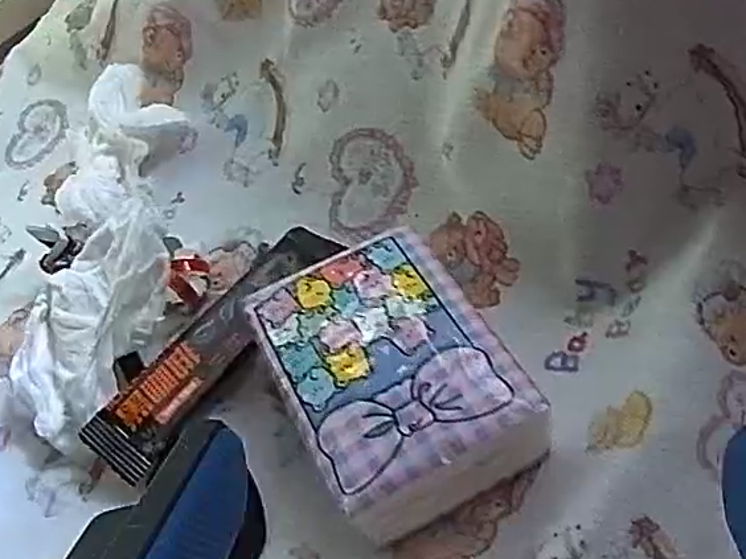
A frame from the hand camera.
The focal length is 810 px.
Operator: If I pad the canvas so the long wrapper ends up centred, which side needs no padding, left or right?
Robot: Right
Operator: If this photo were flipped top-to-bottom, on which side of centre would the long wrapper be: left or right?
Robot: Left
